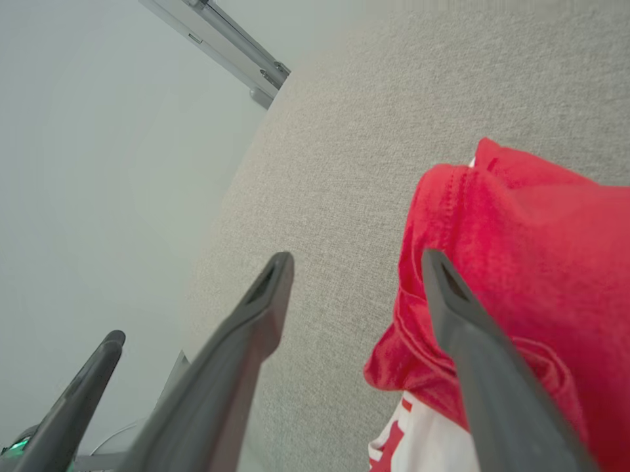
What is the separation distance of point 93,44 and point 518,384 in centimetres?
106.3

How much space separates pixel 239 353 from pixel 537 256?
0.094m

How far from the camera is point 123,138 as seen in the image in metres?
0.910

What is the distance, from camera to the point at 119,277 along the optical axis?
938 mm

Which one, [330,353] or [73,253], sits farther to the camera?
[73,253]

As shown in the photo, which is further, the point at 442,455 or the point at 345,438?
the point at 345,438

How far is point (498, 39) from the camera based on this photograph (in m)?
0.204

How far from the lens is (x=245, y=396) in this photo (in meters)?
0.071

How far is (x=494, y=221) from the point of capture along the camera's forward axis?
0.112 m

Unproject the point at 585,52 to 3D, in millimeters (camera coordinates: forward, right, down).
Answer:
(154, 143, -98)

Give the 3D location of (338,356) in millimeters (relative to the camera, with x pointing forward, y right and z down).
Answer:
(206, 16, 77)

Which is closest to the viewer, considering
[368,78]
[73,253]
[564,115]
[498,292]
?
[498,292]

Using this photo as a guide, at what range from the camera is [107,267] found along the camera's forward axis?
3.024ft

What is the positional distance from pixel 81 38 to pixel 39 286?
1.917ft

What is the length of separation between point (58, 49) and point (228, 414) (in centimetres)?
104.2

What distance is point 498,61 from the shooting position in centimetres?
19.5

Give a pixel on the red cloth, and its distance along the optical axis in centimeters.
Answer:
[583,262], 8.9 centimeters

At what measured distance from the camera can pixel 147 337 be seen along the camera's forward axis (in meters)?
0.988
